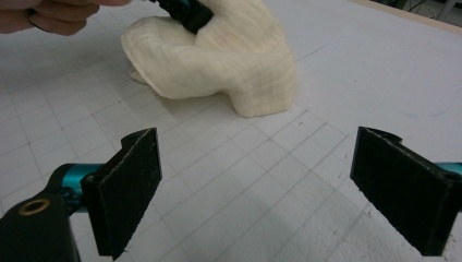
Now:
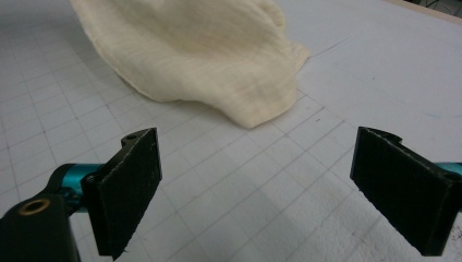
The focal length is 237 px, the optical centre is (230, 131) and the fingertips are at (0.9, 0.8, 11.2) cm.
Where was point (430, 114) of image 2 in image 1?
[409, 113]
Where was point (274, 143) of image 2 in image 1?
[258, 147]
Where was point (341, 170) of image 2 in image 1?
[323, 171]
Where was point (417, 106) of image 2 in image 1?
[397, 106]
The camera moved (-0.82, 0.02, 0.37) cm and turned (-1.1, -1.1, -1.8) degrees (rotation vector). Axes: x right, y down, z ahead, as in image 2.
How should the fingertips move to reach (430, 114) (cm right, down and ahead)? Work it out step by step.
Match in image 1: (409, 113)
Lens distortion: small
Without the rotation = (409, 113) rotated by (1.1, 1.1, 1.8) degrees = (417, 114)
Disparity in x = 417 - 430 = -13 px
Pixels from centre = 417 - 230 = 187 px
Depth = (focal length × move right - pixels from centre × move ahead) / disparity = (237 × (-0.82) - 187 × 0.37) / (-13) = (-194.34 - 69.19) / (-13) = -263.53 / (-13) = 20.3 cm
Right of the camera ≈ 17.4 cm
Down from the camera ≈ -1.5 cm
From the fingertips = (right, down, depth) - fingertips = (17.4, -1.5, 20.3) - (0.9, 0.8, 11.2) = (16.5, -2.3, 9.1) cm
If I closed now, would that point be between the fingertips? no
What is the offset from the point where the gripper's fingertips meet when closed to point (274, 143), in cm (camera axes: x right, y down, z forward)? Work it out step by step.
Match in image 1: (258, 147)
Lens distortion: small
Without the rotation = (258, 147) rotated by (1.1, 1.1, 1.8) degrees = (262, 143)
Disparity in x = 262 - 274 = -12 px
Pixels from centre = 262 - 230 = 32 px
Depth = (focal length × move right - pixels from centre × move ahead) / disparity = (237 × (-0.82) - 32 × 0.37) / (-12) = (-194.34 - 11.84) / (-12) = -206.18 / (-12) = 17.2 cm
Right of the camera = (x - centre x) × depth / focal length = (274 - 230) × 17.2 / 237 = 3.2 cm
Down from the camera = (y - centre y) × depth / focal length = (143 - 131) × 17.2 / 237 = 0.9 cm
From the fingertips = (right, down, depth) - fingertips = (3.2, 0.9, 17.2) - (0.9, 0.8, 11.2) = (2.3, 0.1, 6.0) cm
If I closed now, would that point be between the fingertips? no
